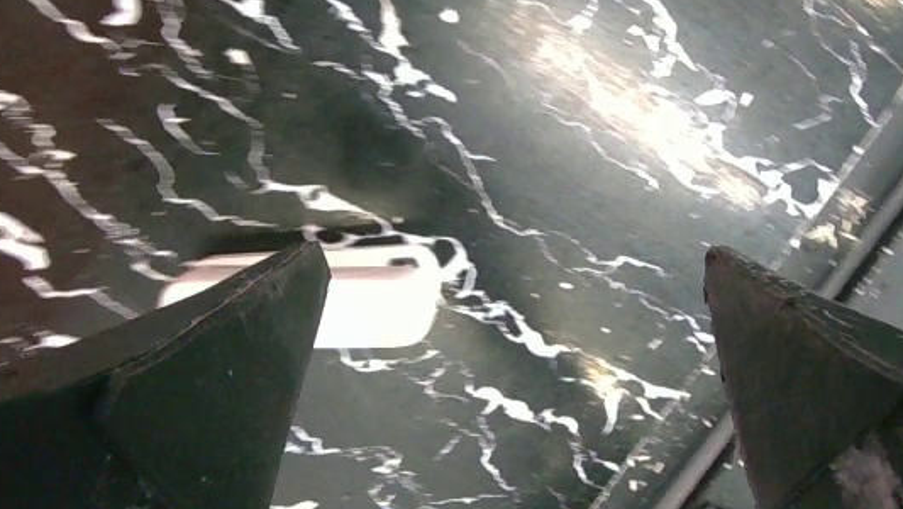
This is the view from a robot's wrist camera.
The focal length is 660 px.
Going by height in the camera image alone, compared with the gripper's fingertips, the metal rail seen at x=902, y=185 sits higher.
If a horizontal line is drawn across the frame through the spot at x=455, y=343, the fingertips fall above it.
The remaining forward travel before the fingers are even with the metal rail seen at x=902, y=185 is 13.1 cm.
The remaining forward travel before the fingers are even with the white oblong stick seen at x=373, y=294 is 4.4 cm.
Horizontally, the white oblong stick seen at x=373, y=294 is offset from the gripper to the left.
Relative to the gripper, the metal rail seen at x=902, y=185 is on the right.
